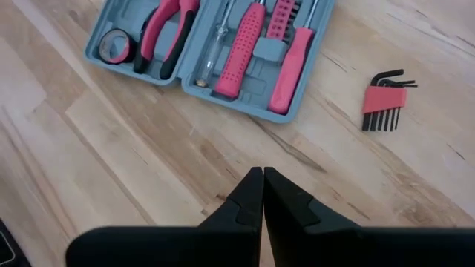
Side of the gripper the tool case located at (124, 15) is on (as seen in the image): left
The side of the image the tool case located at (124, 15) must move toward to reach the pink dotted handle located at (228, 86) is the right.
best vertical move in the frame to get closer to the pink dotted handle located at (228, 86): up
